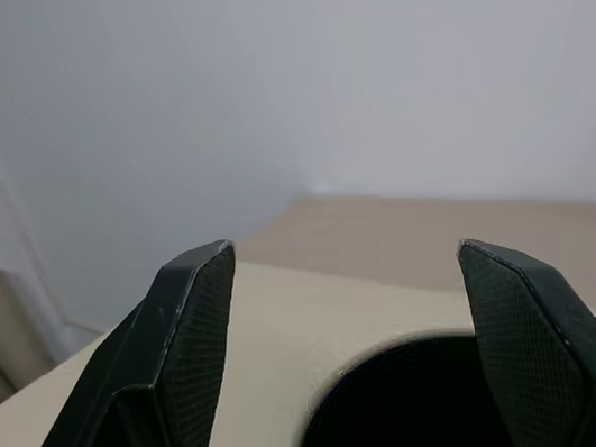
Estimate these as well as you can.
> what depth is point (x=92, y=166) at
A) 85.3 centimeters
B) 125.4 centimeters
A
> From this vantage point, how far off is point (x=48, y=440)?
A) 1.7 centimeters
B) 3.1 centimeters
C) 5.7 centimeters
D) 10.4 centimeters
C
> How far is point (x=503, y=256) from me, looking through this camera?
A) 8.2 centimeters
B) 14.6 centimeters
A
